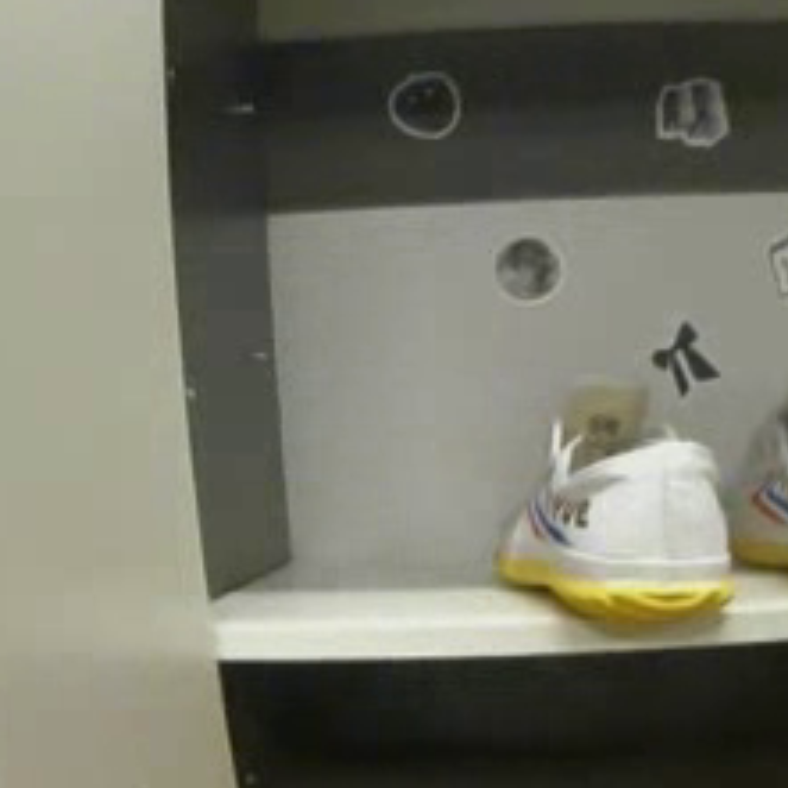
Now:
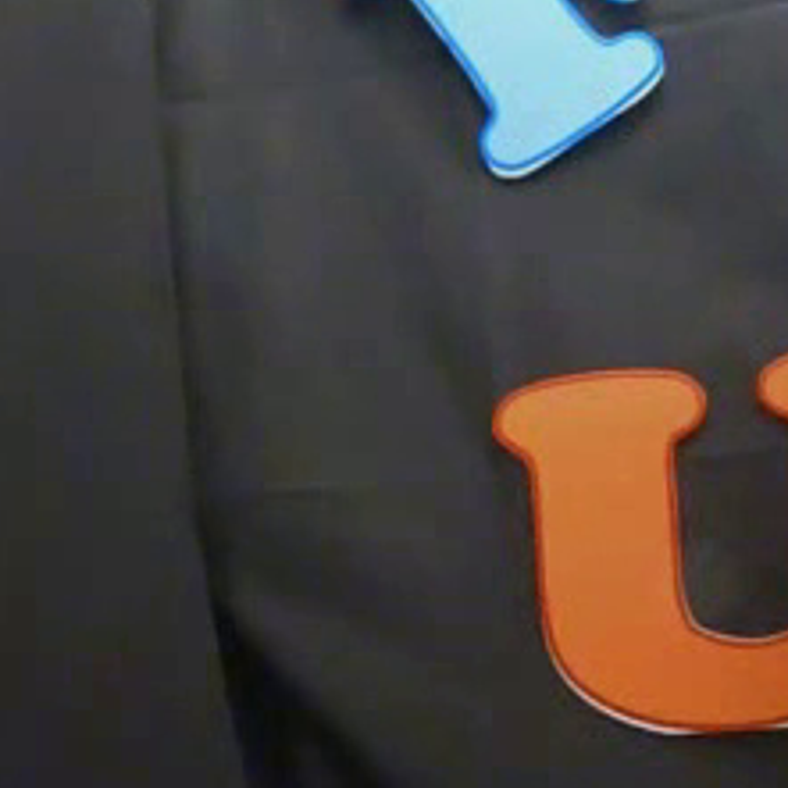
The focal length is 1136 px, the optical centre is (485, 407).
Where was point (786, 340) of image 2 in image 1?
hidden
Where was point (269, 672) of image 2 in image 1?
out of view
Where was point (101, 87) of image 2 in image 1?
out of view
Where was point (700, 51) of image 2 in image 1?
out of view
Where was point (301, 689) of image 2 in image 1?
out of view
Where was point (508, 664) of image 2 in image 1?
out of view
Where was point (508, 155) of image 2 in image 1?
out of view
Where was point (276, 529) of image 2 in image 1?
out of view
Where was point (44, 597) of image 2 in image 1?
out of view
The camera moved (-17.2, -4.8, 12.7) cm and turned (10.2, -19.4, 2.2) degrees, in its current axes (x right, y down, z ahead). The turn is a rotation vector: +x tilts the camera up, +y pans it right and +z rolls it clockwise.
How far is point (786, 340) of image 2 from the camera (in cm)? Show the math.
Same point in image 1: hidden, so can't triangulate
Estimated depth ≈ 82.0 cm
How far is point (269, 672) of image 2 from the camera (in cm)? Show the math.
Same point in image 1: out of view, so can't triangulate
Estimated depth ≈ 84.3 cm
